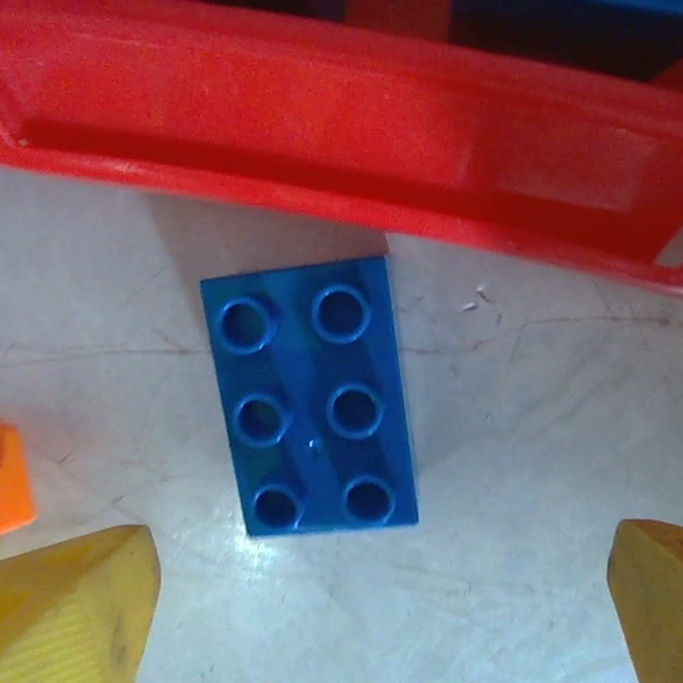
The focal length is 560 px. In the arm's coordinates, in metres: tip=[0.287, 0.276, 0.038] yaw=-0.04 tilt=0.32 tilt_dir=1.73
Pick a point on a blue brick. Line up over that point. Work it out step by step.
Blue brick: pixel (312, 396)
Going straight down, the gripper lands at: (383, 545)
Gap right in the image: about -0.011 m
Gap up in the image: about 0.027 m
Image right, in the arm's axes = (cos(yaw), sin(yaw)) = (cos(-0.04), sin(-0.04)) = (0.999, -0.040)
Image up, in the arm's axes = (-sin(yaw), cos(yaw)) = (0.040, 0.999)
Move = gap right * image right + gap up * image up = -0.011 * (0.999, -0.040) + 0.027 * (0.040, 0.999) = (-0.010, 0.027) m
Goal = tip + move = (0.287, 0.276) + (-0.010, 0.027) = (0.277, 0.303) m
Length of the move = sqrt((-0.010)^2 + 0.027^2) = 0.029 m
Already lined up (within 0.02 m)? 0.029 >= 0.02, so no
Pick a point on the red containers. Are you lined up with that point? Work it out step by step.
Red containers: pixel (352, 130)
Going straight down, the gripper lands at: (383, 545)
Gap right in the image: about -0.002 m
Gap up in the image: about 0.064 m
Image right, in the arm's axes = (cos(yaw), sin(yaw)) = (cos(-0.04), sin(-0.04)) = (0.999, -0.040)
Image up, in the arm's axes = (-sin(yaw), cos(yaw)) = (0.040, 0.999)
Move = gap right * image right + gap up * image up = -0.002 * (0.999, -0.040) + 0.064 * (0.040, 0.999) = (0.001, 0.064) m
Goal = tip + move = (0.287, 0.276) + (0.001, 0.064) = (0.288, 0.340) m
Length of the move = sqrt(0.001^2 + 0.064^2) = 0.064 m
Lined up (within 0.02 m)? 0.064 >= 0.02, so no
